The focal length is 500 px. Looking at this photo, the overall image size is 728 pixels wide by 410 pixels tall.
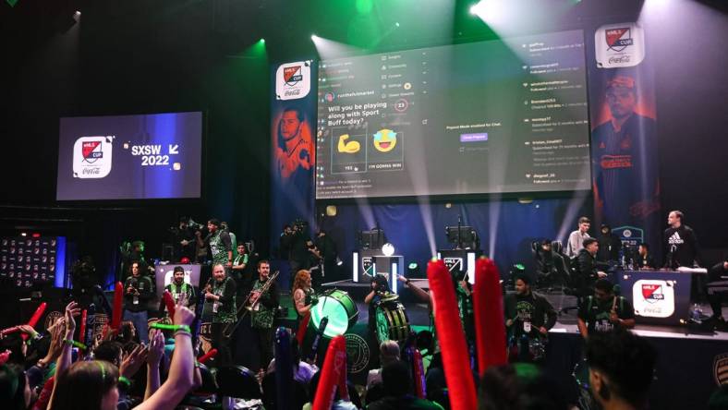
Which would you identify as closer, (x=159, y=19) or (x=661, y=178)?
(x=661, y=178)

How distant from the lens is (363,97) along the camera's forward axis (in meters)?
11.0

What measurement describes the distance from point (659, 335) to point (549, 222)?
590cm

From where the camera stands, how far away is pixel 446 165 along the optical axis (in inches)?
410

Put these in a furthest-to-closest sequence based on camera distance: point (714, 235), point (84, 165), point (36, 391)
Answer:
1. point (84, 165)
2. point (714, 235)
3. point (36, 391)

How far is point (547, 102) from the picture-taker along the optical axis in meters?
9.80

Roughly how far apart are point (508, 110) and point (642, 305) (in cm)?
556

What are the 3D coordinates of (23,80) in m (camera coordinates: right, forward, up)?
(-8.03, 11.77, 2.93)

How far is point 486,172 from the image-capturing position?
33.2 feet

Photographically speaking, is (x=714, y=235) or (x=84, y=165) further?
(x=84, y=165)

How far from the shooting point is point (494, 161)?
33.0 feet

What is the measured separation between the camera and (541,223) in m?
10.8

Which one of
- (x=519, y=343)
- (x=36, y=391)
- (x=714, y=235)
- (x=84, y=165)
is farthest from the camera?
(x=84, y=165)

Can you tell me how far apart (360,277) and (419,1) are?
20.7 ft

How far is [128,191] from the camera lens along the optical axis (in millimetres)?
11109

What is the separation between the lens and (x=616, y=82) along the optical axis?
32.1 ft

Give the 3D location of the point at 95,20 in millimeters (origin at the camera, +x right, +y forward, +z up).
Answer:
(-6484, 12062, 4453)

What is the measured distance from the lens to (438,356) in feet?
14.4

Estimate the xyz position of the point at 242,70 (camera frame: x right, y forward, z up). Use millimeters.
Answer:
(-3085, 12680, 3414)

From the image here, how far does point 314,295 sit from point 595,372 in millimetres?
5587

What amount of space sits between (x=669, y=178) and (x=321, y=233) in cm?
723

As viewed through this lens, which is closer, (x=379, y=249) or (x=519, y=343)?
(x=519, y=343)

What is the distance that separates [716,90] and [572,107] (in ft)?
9.23
